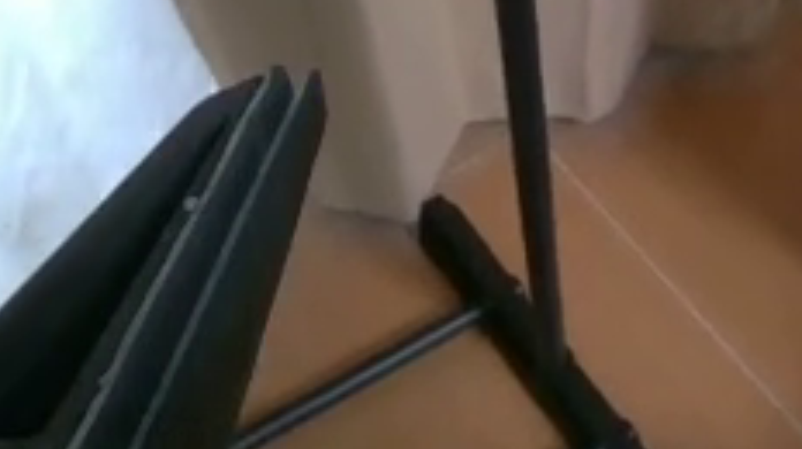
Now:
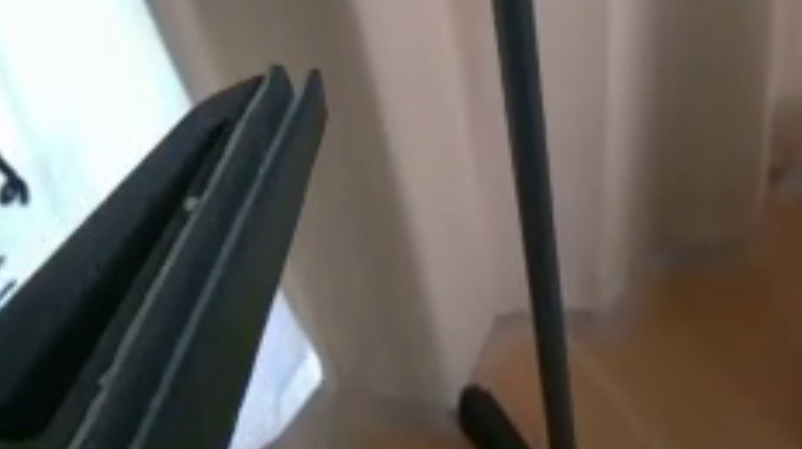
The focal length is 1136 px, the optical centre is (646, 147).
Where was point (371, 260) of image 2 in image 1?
[305, 6]
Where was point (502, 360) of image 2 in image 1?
[471, 172]
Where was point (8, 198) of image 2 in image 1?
out of view
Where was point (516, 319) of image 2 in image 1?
[490, 127]
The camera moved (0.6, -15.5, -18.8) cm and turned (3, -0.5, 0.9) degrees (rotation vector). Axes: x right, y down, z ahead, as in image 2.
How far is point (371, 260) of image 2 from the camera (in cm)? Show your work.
In image 1: (305, 6)
Lens distortion: small
Corrected for the turn = (305, 6) rotated by (-3, 0.5, -0.9) degrees = (316, 72)
Parallax in y = 72 - 260 = -188 px
Pixels from centre = 72 - 147 = -75 px
Depth = (focal length * move down - pixels from centre * move ahead) / parallax = (1136 * (-15.5) - (-75) * (-18.8)) / (-188) = (-17608 - 1410) / (-188) = -19018 / (-188) = 101.2 cm
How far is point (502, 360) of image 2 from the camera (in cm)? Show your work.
In image 1: (471, 172)
Lens distortion: small
Corrected for the turn = (471, 172) rotated by (-3, 0.5, -0.9) degrees = (482, 234)
Parallax in y = 234 - 360 = -126 px
Pixels from centre = 234 - 147 = 87 px
Depth = (focal length * move down - pixels from centre * move ahead) / parallax = (1136 * (-15.5) - 87 * (-18.8)) / (-126) = (-17608 - (-1635.6)) / (-126) = -15972.4 / (-126) = 126.8 cm
